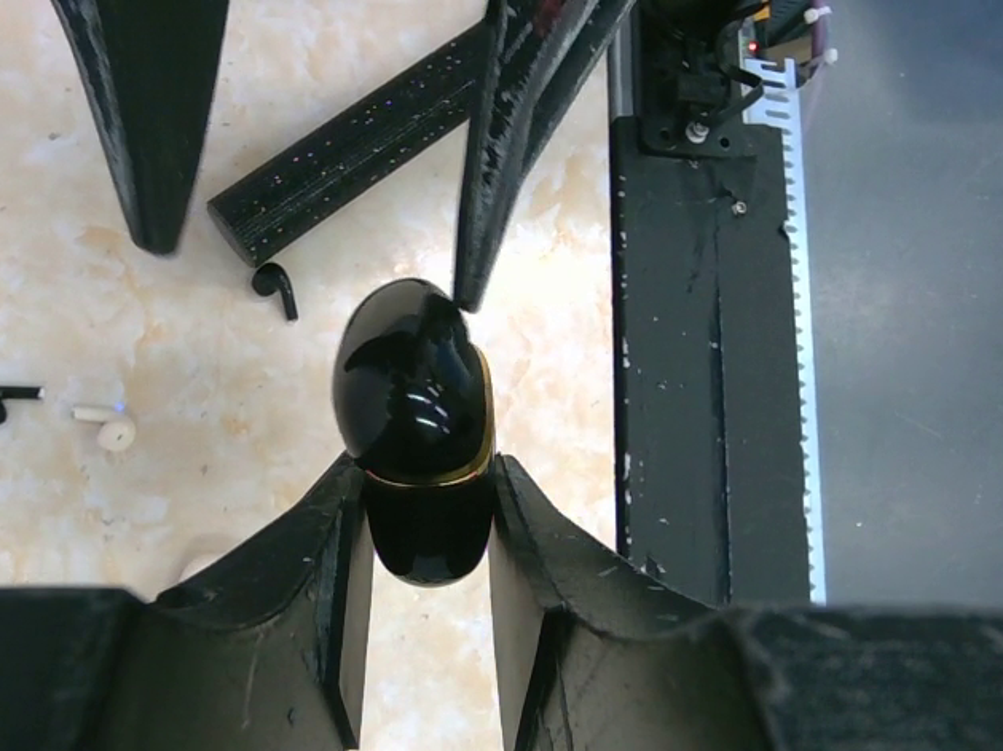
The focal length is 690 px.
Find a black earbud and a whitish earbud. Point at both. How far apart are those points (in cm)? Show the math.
Black earbud: at (270, 278), depth ≈ 34.7 cm
Whitish earbud: at (120, 429), depth ≈ 32.3 cm
Offset in the image plane ≈ 9.9 cm
Depth offset = 34.7 - 32.3 = 2.4 cm
Straight-line distance = √(offset in the image plane² + depth offset²) = √(9.9² + 2.4²) = 10.2 cm
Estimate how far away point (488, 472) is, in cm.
12.1
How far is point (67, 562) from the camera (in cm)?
32.1
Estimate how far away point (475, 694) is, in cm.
35.7
